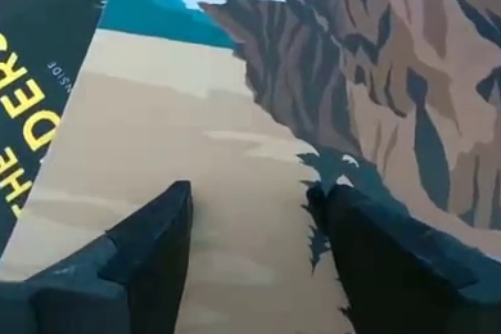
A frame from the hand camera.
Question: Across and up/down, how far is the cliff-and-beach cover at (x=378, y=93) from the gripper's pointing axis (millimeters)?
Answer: Right: 42mm / up: 23mm

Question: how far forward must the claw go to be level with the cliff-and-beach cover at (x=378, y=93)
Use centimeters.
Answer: Roughly 3cm

